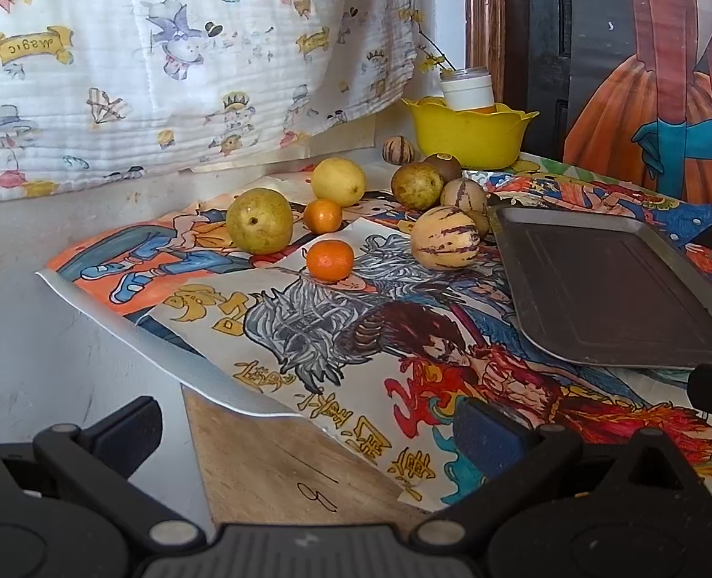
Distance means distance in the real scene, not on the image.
d(the point at (x=468, y=299), the point at (x=70, y=268)) = 29.8 centimetres.
true distance the point at (x=479, y=118) to the point at (x=669, y=71) = 57.1 centimetres.
distance from camera to the point at (x=479, y=118) = 60.7 centimetres.
farthest of the point at (x=669, y=71) and the point at (x=468, y=299) = The point at (x=669, y=71).
nearer the camera, the point at (x=672, y=154) or the point at (x=70, y=268) = The point at (x=70, y=268).
